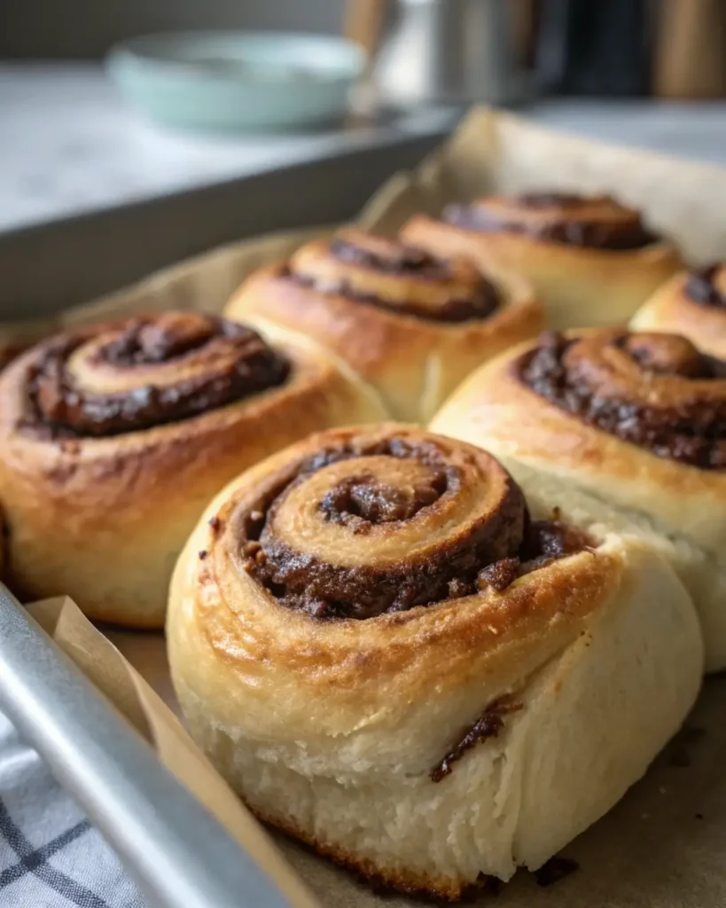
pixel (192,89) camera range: 75.5cm
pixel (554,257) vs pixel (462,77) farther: Pixel (462,77)
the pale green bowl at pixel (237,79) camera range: 74.8cm
